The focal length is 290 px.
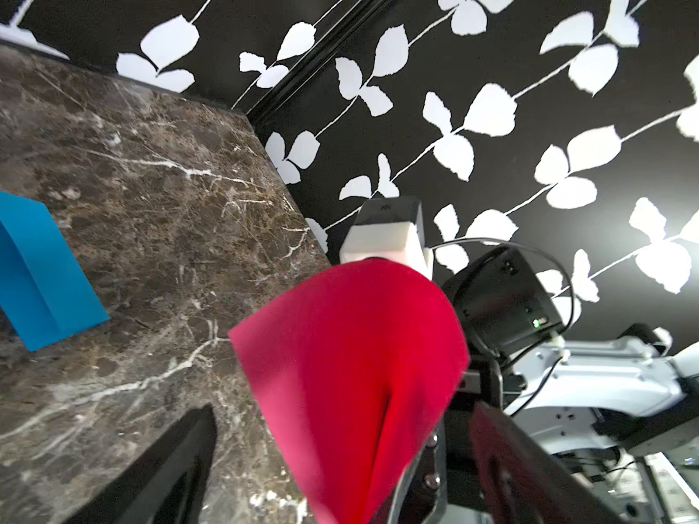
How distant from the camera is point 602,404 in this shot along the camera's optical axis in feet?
0.942

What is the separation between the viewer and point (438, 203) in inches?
27.94

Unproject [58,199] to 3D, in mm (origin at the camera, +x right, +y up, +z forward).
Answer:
(-289, 58, 286)

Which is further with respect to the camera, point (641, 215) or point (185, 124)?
point (641, 215)

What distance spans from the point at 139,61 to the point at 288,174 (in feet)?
1.287

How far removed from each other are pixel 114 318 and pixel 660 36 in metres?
0.934

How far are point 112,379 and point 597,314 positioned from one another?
0.875 metres

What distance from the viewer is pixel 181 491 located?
0.083 metres

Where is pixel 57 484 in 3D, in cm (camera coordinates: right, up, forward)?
(-20.7, -14.8, 20.8)

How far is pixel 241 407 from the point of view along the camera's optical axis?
0.357 metres

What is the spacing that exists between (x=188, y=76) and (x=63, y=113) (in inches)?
10.37

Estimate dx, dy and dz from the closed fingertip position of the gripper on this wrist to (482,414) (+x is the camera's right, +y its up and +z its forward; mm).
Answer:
(45, 1, 2)

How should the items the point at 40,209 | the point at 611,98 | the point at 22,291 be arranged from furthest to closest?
the point at 611,98 → the point at 40,209 → the point at 22,291

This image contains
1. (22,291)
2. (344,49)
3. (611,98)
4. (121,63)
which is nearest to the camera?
(22,291)

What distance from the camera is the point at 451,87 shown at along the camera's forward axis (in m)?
0.641

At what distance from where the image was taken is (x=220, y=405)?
13.23 inches

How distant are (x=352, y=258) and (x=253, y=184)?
0.537m

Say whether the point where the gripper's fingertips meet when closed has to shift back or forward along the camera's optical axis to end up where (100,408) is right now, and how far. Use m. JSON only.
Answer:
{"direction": "forward", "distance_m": 0.149}

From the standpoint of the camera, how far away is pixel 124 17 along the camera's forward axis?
385 mm

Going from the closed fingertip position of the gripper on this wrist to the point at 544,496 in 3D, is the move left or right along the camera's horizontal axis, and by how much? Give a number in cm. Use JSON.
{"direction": "right", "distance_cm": 4.8}

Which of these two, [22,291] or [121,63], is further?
[121,63]

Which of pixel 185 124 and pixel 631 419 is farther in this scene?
pixel 185 124

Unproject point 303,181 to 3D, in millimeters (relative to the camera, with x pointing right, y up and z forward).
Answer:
(-125, 207, 795)

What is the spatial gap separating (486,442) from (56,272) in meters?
0.328

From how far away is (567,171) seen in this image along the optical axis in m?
0.619

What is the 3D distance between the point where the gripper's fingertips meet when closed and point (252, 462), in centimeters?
31.2

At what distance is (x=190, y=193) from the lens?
0.440 meters
